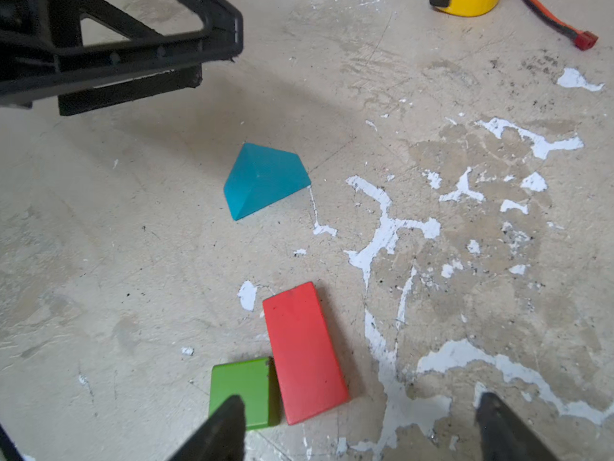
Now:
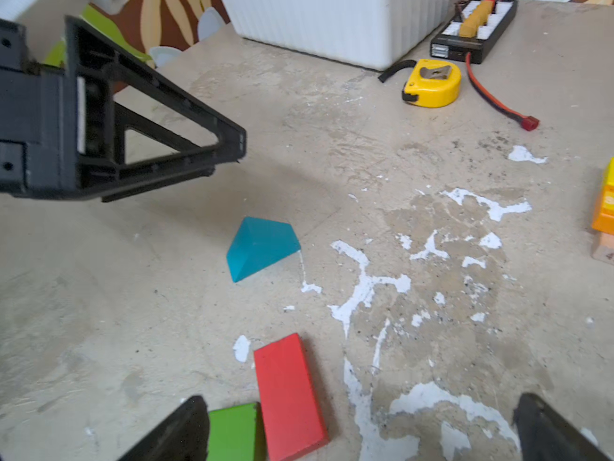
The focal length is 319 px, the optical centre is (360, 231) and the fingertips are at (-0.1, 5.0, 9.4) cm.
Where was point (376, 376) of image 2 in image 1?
[402, 331]
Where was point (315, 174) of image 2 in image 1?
[324, 95]
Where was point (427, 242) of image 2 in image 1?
[459, 181]
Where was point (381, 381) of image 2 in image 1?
[407, 336]
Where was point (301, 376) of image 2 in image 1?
[318, 331]
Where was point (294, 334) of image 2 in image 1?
[308, 283]
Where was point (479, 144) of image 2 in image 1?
[522, 65]
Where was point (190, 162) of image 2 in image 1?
[166, 55]
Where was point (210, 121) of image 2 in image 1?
out of view
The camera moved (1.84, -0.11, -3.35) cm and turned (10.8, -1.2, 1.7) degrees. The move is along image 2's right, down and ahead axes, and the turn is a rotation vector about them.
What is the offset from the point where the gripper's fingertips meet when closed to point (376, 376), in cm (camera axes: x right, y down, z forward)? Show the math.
In image 1: (402, 331)
Lens distortion: small
Corrected for the turn = (402, 331) rotated by (-10.8, 1.2, -1.7) degrees = (417, 401)
Parallax in x = 417 - 376 = 41 px
Pixels from centre = 417 - 360 = 57 px
Depth = (focal length * move right - pixels from centre * move ahead) / parallax = (319 * 1.84 - 57 * (-3.35)) / 41 = (586.96 - (-190.95)) / 41 = 777.91 / 41 = 19.0 cm
Right of the camera ≈ 1.0 cm
Down from the camera ≈ 8.1 cm
From the fingertips = (right, down, depth) - fingertips = (1.0, 8.1, 19.0) - (-0.1, 5.0, 9.4) = (1.1, 3.1, 9.6) cm
Between the fingers? no
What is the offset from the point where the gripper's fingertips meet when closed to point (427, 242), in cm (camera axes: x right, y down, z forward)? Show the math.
In image 1: (459, 181)
Lens distortion: small
Corrected for the turn = (459, 181) rotated by (-10.8, 1.2, -1.7) degrees = (464, 238)
Parallax in x = 464 - 427 = 37 px
Pixels from centre = 464 - 360 = 104 px
Depth = (focal length * move right - pixels from centre * move ahead) / parallax = (319 * 1.84 - 104 * (-3.35)) / 37 = (586.96 - (-348.4)) / 37 = 935.36 / 37 = 25.3 cm
Right of the camera = (x - centre x) * depth / focal length = (427 - 360) * 25.3 / 319 = 5.3 cm
Down from the camera = (y - centre y) * depth / focal length = (242 - 231) * 25.3 / 319 = 0.9 cm
From the fingertips = (right, down, depth) - fingertips = (5.3, 0.9, 25.3) - (-0.1, 5.0, 9.4) = (5.4, -4.1, 15.9) cm
Between the fingers? no
